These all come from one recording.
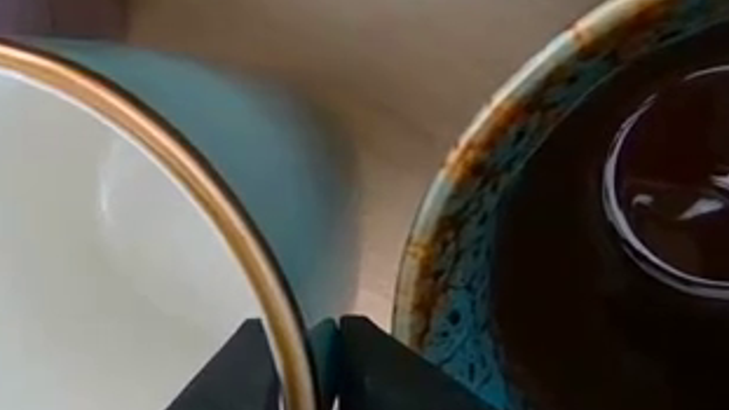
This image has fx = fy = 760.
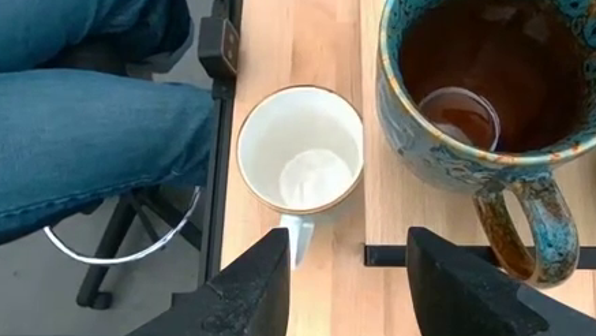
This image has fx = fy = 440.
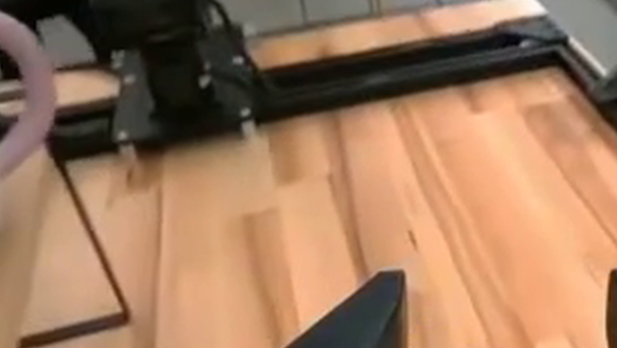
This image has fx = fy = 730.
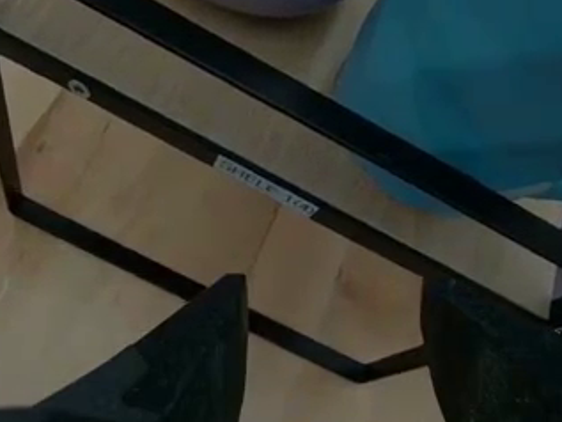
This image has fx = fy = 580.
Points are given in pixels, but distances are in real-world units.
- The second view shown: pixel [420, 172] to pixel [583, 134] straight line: 68 mm.
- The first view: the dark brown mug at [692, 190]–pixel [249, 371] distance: 136 mm.
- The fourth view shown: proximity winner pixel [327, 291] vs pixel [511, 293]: Pixel [511, 293].
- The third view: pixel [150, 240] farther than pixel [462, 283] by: 95 mm.
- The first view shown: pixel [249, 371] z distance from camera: 85 mm.
